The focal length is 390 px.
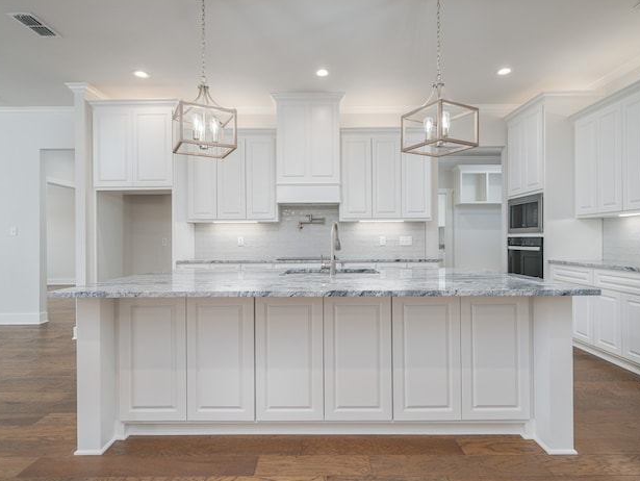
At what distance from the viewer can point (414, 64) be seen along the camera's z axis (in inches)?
155

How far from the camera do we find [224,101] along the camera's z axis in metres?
5.00

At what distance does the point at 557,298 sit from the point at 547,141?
298cm

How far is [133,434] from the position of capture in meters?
2.34

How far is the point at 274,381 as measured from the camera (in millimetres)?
2271

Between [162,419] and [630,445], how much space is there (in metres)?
2.68

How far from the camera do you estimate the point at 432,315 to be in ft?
7.41

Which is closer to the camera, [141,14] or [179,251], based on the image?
[141,14]

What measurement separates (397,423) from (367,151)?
3430 millimetres

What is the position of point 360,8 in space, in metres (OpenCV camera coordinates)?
(0.31, -1.79, 3.00)

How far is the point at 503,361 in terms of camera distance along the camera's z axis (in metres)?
2.25

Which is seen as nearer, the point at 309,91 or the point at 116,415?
the point at 116,415

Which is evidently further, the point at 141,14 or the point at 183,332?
the point at 141,14

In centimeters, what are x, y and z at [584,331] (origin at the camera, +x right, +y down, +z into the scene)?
(273, 94, 402)

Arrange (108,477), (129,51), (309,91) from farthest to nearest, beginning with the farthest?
1. (309,91)
2. (129,51)
3. (108,477)

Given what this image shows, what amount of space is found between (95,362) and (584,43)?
463 cm

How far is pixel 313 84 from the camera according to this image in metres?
4.49

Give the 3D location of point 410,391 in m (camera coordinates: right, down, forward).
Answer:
(0.53, 0.88, 2.27)

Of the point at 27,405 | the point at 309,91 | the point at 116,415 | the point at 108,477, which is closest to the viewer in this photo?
the point at 108,477

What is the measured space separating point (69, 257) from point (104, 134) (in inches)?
258

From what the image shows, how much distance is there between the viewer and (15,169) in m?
5.32

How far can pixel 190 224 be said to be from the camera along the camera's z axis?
5.21m

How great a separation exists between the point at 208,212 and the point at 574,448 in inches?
167
